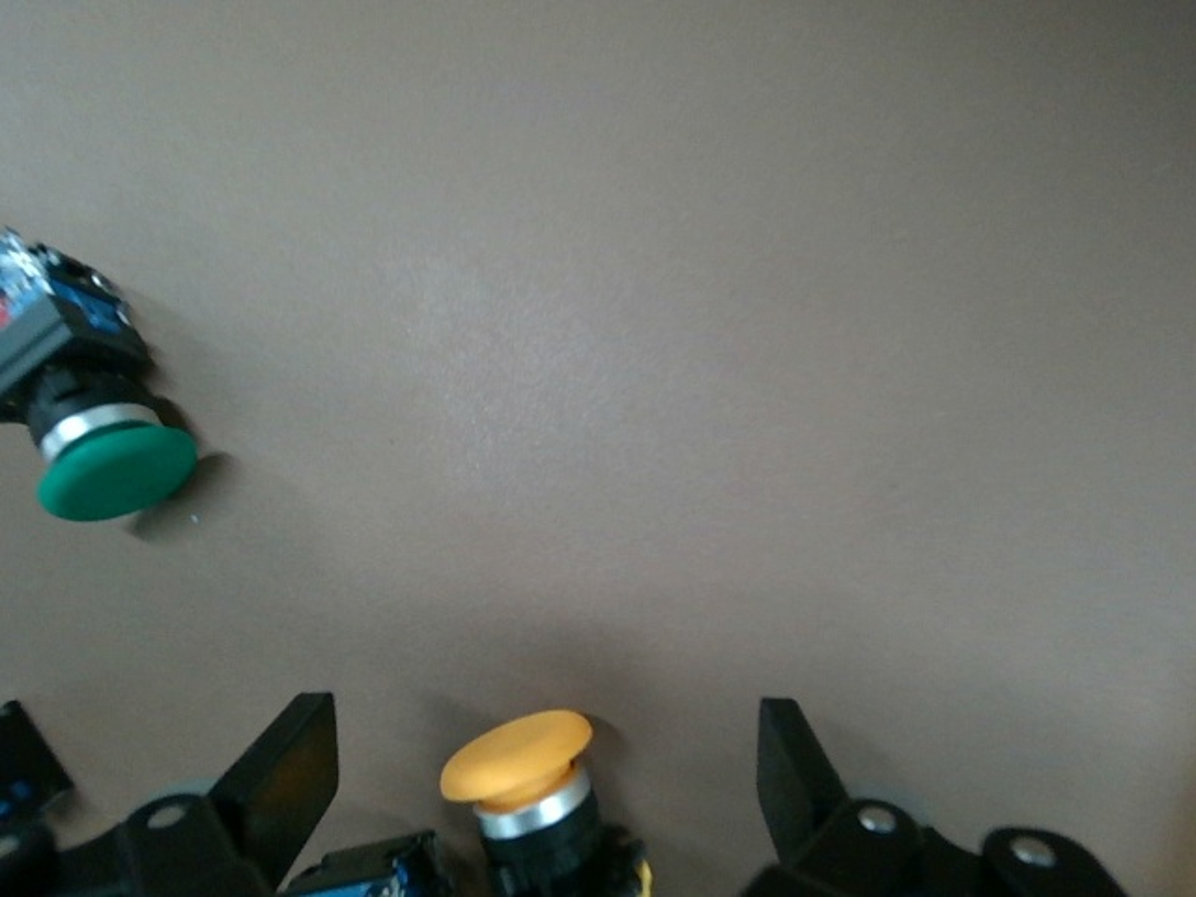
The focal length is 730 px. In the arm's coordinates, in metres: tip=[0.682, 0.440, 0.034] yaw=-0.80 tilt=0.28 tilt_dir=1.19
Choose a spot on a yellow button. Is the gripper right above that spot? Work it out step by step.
Yellow button: at (520, 761)
Going straight down, the gripper lands at: (577, 685)
Offset right in the image ≈ -0.010 m
Offset up in the image ≈ -0.011 m
Image right, in the arm's axes = (cos(yaw), sin(yaw)) = (cos(-0.80), sin(-0.80)) = (0.697, -0.717)
Image up, in the arm's axes = (-sin(yaw), cos(yaw)) = (0.717, 0.697)
Move = offset right × image right + offset up × image up = -0.010 × (0.697, -0.717) + (-0.011) × (0.717, 0.697) = (-0.015, 0.000) m
Target = tip + move = (0.682, 0.440) + (-0.015, 0.000) = (0.667, 0.440) m
Length of the move = √((-0.015)² + 0.000²) = 0.015 m
Lined up (within 0.02 m)? 0.015 < 0.02, so yes
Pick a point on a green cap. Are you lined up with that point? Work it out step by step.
Green cap: at (118, 471)
Going straight down, the gripper lands at: (577, 685)
Offset right in the image ≈ -0.118 m
Offset up in the image ≈ 0.059 m
Image right, in the arm's axes = (cos(yaw), sin(yaw)) = (cos(-0.80), sin(-0.80)) = (0.697, -0.717)
Image up, in the arm's axes = (-sin(yaw), cos(yaw)) = (0.717, 0.697)
Move = offset right × image right + offset up × image up = -0.118 × (0.697, -0.717) + 0.059 × (0.717, 0.697) = (-0.040, 0.126) m
Target = tip + move = (0.682, 0.440) + (-0.040, 0.126) = (0.642, 0.566) m
Length of the move = √((-0.040)² + 0.126²) = 0.132 m
Lined up (within 0.02 m)? 0.132 ≥ 0.02, so no
